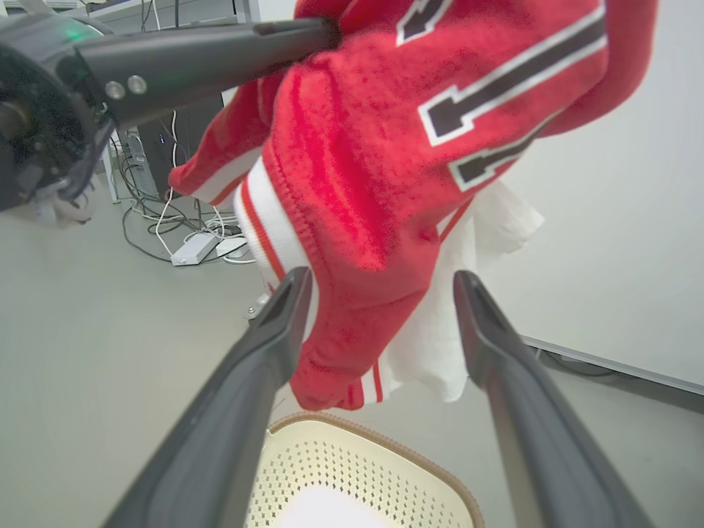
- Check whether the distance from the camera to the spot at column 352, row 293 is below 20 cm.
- yes
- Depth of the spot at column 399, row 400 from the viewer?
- 68.4 cm
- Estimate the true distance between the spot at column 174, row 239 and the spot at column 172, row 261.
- 19.9 cm
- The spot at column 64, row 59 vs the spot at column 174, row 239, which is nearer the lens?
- the spot at column 64, row 59
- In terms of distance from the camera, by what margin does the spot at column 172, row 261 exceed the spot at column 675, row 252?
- 77.5 cm
